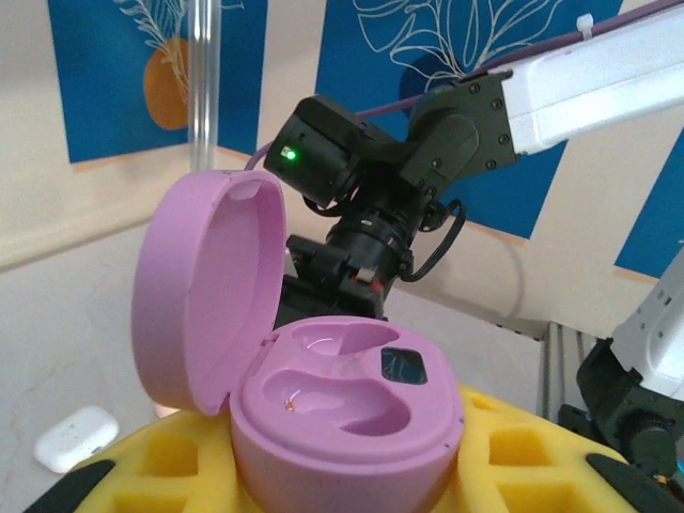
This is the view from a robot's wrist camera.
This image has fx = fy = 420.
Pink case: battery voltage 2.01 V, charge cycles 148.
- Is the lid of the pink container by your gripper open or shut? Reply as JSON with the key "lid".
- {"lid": "open"}
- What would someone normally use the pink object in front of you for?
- Storing and charging wireless earbuds
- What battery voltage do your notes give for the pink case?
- The pink case's battery voltage is listed as 2.01 V.
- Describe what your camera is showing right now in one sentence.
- Yellow gripper fingers are at a pink earbud case above a pale surface, with a black and white robot arm behind it and blue panels with line-drawn plants in the background.
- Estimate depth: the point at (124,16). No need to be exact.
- 64 centimeters
